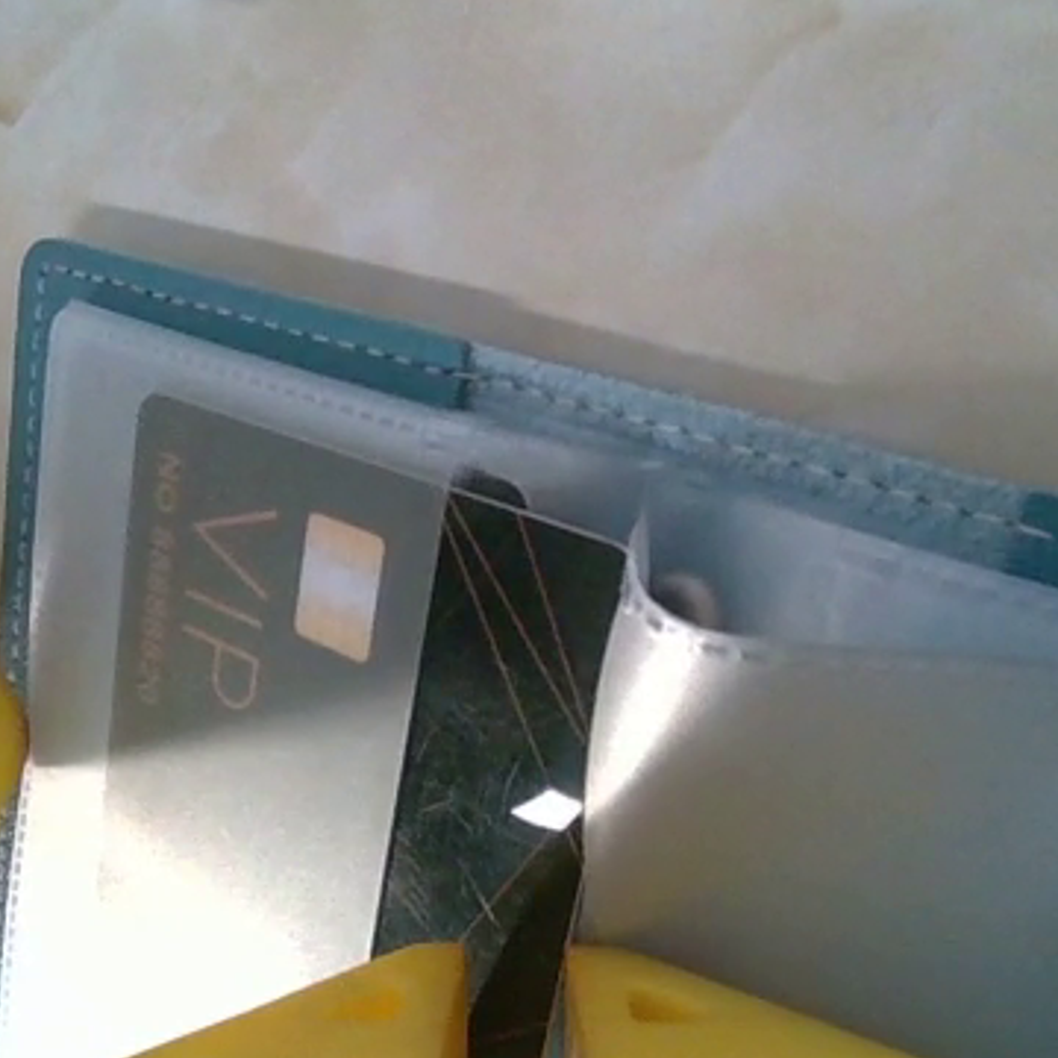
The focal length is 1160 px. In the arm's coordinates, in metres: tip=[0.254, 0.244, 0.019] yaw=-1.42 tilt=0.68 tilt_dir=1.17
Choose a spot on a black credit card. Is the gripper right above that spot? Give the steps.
Black credit card: pixel (498, 703)
Where the gripper would land: (519, 1004)
Error right in the image ≈ 0.000 m
Error up in the image ≈ 0.025 m
Image right, in the arm's axes = (cos(yaw), sin(yaw)) = (cos(-1.42), sin(-1.42)) = (0.150, -0.989)
Image up, in the arm's axes = (-sin(yaw), cos(yaw)) = (0.989, 0.150)
Move = error right × image right + error up × image up = 0.000 × (0.150, -0.989) + 0.025 × (0.989, 0.150) = (0.025, 0.004) m
New position = tip + move = (0.254, 0.244) + (0.025, 0.004) = (0.279, 0.248) m
Length of the move = √(0.025² + 0.004²) = 0.025 m
Lined up (within 0.02 m)? 0.025 ≥ 0.02, so no
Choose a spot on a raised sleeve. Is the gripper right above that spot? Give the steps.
Raised sleeve: pixel (983, 853)
Where the gripper would land: (519, 1004)
Error right in the image ≈ 0.035 m
Error up in the image ≈ 0.020 m
Image right, in the arm's axes = (cos(yaw), sin(yaw)) = (cos(-1.42), sin(-1.42)) = (0.150, -0.989)
Image up, in the arm's axes = (-sin(yaw), cos(yaw)) = (0.989, 0.150)
Move = error right × image right + error up × image up = 0.035 × (0.150, -0.989) + 0.020 × (0.989, 0.150) = (0.025, -0.032) m
New position = tip + move = (0.254, 0.244) + (0.025, -0.032) = (0.279, 0.212) m
Length of the move = √(0.025² + (-0.032)²) = 0.041 m
Lined up (within 0.02 m)? 0.041 ≥ 0.02, so no
